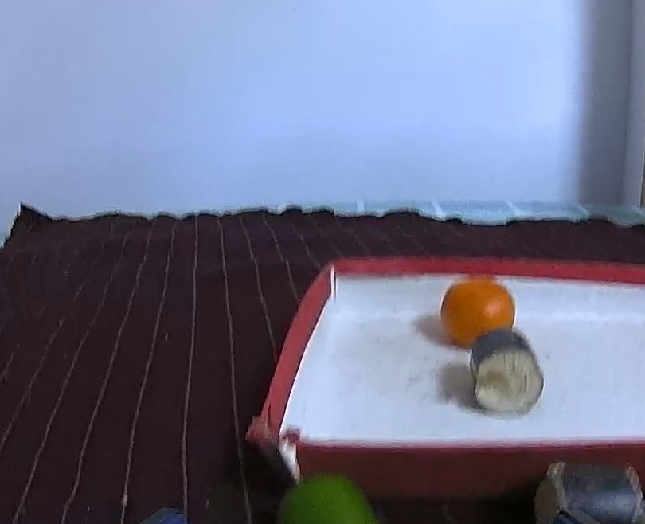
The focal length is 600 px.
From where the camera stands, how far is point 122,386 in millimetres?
315

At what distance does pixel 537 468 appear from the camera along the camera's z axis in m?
0.197

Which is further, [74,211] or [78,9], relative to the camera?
[74,211]

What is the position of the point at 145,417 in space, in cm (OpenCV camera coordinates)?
(-9.0, 7.5, 28.3)

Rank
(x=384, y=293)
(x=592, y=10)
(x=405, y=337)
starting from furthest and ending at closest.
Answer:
(x=592, y=10) > (x=384, y=293) > (x=405, y=337)

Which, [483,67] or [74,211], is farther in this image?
[74,211]

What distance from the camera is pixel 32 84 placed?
993 millimetres

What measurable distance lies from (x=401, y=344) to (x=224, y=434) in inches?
4.89

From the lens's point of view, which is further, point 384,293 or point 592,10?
point 592,10

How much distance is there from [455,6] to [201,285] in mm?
647

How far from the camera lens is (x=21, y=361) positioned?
0.350 m

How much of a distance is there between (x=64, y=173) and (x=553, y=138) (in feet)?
2.803

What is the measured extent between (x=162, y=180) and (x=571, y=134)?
684mm

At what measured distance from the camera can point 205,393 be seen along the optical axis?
0.304m

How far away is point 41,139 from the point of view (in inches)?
40.34

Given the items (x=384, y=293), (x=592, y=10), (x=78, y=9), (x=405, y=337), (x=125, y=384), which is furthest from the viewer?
(x=78, y=9)

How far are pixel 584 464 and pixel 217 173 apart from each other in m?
0.886

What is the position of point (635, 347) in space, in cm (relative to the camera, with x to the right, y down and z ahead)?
(19.0, 4.6, 32.5)

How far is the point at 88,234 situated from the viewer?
2.107ft

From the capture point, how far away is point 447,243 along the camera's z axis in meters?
0.535

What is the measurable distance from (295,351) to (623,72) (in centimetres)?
81.6

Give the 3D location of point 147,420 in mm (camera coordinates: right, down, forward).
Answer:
(-88, 76, 281)

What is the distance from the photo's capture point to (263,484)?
23.2 centimetres
